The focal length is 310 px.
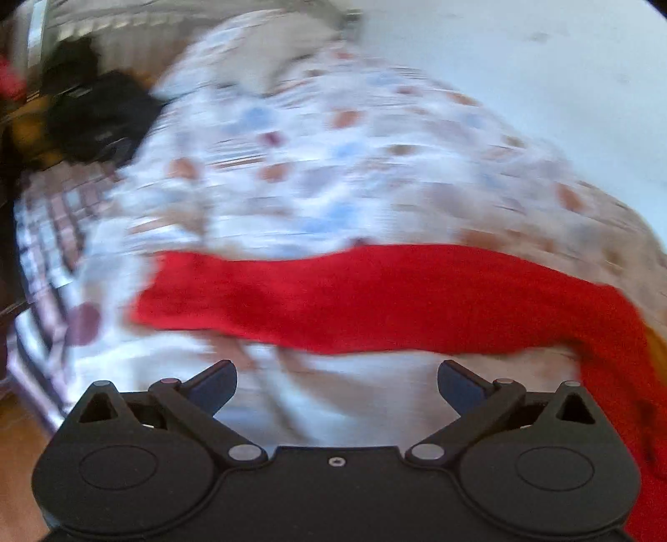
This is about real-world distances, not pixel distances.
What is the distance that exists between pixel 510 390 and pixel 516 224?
1.260ft

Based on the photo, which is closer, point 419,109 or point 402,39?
point 419,109

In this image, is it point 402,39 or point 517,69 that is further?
point 402,39

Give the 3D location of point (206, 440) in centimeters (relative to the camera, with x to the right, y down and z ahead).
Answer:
(-3.1, 3.6, 6.2)

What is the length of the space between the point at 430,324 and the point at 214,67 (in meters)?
0.63

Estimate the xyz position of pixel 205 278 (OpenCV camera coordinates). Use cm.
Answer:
(-11.9, -0.8, 26.4)

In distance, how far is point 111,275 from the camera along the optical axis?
0.25 meters

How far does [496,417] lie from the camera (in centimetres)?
7.1

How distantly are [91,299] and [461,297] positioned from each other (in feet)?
1.10

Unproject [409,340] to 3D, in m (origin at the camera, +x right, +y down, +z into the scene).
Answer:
(0.053, 0.039, 0.224)

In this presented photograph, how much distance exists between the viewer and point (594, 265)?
0.36 metres

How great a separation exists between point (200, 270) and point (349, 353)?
0.16m

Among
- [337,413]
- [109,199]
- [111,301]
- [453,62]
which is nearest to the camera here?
[337,413]

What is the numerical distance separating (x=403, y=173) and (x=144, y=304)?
32.0 cm

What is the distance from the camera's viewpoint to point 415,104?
0.51m

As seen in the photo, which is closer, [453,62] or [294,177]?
[294,177]

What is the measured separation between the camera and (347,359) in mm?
208

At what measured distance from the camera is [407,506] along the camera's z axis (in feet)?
0.14

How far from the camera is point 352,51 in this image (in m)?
0.61

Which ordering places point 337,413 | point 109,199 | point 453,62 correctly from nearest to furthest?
1. point 337,413
2. point 109,199
3. point 453,62

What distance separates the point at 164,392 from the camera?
0.08 metres

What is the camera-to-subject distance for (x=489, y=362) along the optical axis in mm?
218

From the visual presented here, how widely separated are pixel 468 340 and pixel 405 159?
0.26 metres
